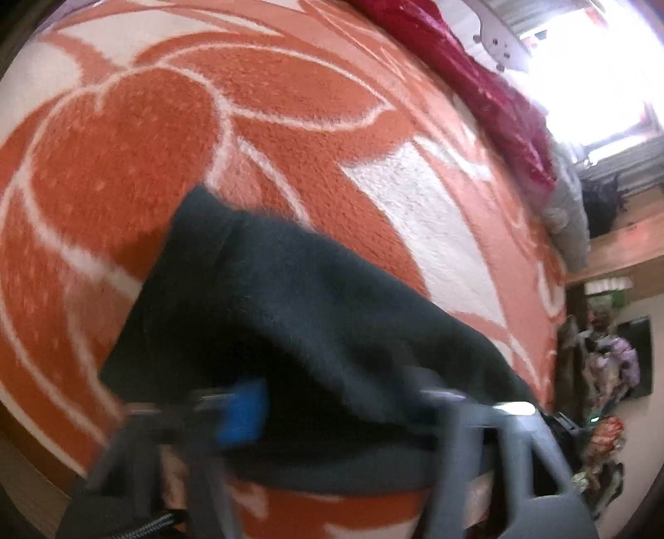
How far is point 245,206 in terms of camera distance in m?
0.178

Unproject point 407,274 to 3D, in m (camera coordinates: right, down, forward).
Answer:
(0.081, -0.004, 0.254)

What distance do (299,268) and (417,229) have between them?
0.191 meters

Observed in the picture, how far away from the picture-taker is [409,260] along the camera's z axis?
260 mm

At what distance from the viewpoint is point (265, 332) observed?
113 millimetres

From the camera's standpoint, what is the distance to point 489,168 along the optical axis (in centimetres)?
51.5

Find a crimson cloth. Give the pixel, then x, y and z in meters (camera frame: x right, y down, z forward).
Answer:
[477, 83], at (0.477, -0.626, 0.532)

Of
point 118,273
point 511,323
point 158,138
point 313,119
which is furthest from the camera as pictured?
point 511,323

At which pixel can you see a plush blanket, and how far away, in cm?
[291,125], 21.8 cm

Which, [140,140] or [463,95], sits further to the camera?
[463,95]

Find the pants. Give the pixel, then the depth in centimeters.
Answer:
(291, 315), 12.1 centimeters

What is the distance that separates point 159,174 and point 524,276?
2.283 feet

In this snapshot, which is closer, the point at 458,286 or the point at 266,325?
the point at 266,325

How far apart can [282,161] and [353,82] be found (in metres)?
0.225

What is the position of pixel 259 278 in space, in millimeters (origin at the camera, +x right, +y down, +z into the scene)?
(-33, 0, 123)

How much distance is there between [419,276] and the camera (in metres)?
0.263

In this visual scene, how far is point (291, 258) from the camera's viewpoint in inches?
5.48

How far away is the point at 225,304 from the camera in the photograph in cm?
11.3

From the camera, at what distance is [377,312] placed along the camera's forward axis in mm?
140

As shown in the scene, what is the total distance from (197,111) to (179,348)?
0.196 metres
